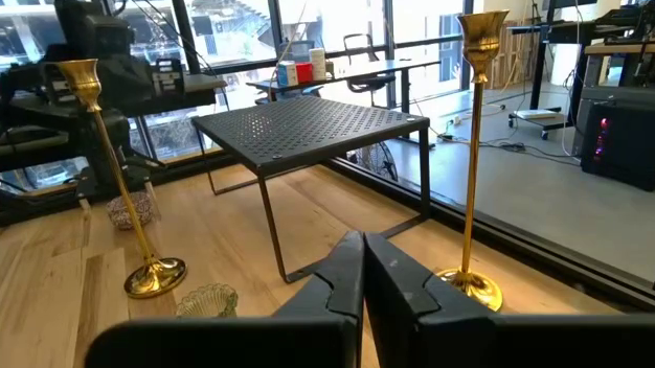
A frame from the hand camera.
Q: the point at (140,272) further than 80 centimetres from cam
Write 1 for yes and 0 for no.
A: 0
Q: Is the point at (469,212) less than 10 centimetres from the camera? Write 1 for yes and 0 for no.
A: 0
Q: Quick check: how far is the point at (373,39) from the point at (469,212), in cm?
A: It comes to 400.8 centimetres.
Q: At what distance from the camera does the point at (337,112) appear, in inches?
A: The camera is 19.1 inches from the point at (337,112).
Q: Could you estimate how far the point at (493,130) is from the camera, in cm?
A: 347.3 centimetres or so.
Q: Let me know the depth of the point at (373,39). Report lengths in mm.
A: The camera is 3921 millimetres from the point at (373,39).
